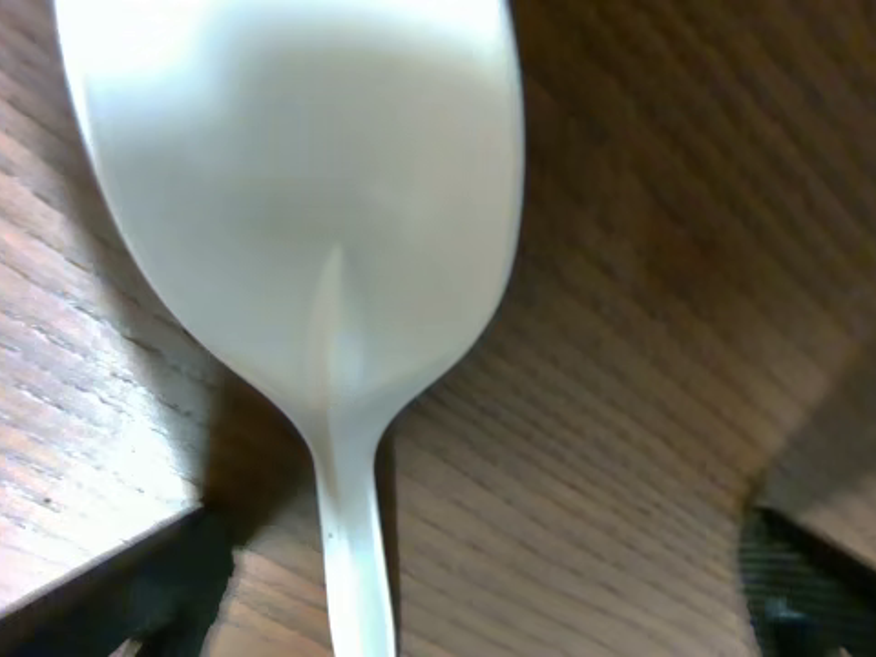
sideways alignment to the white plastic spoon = Left 1.4 centimeters
